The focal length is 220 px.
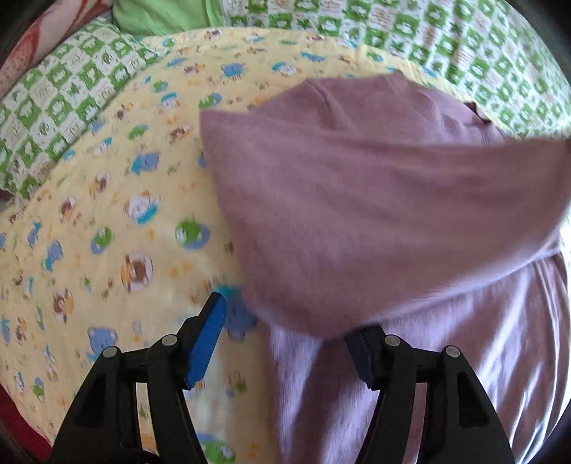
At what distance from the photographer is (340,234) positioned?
0.393ft

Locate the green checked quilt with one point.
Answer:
(446, 43)

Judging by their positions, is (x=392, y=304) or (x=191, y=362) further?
(x=392, y=304)

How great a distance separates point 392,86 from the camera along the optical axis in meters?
0.189

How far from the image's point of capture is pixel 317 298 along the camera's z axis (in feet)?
0.341

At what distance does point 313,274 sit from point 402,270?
49 mm

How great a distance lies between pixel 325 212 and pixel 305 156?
1.92 inches

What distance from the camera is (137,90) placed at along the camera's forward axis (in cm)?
21.3

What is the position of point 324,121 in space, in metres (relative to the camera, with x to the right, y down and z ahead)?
(0.038, -0.103, 0.169)

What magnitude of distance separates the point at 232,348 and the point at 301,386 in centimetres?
4.7

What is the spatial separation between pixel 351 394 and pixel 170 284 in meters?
0.132

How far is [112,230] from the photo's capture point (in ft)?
0.483

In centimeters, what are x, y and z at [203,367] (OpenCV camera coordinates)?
(-3.1, 5.0, 7.3)

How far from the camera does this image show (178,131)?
190 mm

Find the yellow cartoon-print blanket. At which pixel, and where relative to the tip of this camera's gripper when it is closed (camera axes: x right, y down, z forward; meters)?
(106,214), offset (-0.157, -0.058, 0.022)

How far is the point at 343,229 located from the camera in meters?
0.122

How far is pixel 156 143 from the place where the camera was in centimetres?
18.5

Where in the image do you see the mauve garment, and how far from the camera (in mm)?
[375,200], 132 mm

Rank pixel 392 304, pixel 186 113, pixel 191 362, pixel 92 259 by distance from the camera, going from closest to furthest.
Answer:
pixel 191 362 → pixel 392 304 → pixel 92 259 → pixel 186 113

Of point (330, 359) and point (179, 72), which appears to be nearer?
point (330, 359)
